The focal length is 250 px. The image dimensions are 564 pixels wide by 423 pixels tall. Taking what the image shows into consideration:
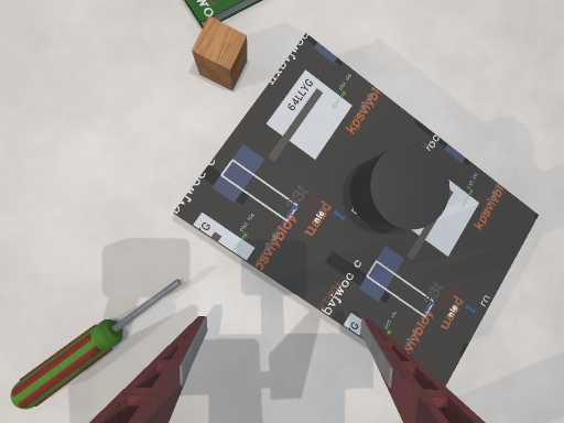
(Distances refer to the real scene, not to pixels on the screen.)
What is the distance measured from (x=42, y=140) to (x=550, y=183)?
0.440m

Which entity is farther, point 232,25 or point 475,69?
point 475,69

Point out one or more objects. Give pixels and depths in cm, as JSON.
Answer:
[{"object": "cap", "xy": [400, 188], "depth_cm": 14.6}, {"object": "screwdriver", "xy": [76, 357], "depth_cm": 16.0}, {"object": "block", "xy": [220, 53], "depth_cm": 17.2}, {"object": "book", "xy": [316, 225], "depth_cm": 17.0}]

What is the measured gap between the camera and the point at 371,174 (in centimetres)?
14.5

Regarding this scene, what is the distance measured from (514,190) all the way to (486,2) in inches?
7.17

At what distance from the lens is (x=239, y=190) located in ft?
0.538

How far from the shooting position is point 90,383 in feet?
0.587

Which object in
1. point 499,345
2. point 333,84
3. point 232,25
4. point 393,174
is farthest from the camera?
point 499,345

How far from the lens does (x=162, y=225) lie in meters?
0.190

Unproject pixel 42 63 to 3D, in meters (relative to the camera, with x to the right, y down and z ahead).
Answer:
(-0.178, -0.110, 0.183)

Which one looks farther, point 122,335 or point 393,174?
point 122,335

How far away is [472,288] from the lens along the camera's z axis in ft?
0.604

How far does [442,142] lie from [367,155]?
61mm

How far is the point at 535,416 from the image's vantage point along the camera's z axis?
0.227 metres

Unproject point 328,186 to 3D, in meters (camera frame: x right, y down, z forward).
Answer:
(0.033, -0.017, 0.172)

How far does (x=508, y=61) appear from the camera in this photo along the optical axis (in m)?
0.238

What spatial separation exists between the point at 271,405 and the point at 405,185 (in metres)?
0.195

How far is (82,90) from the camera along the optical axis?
0.610 ft
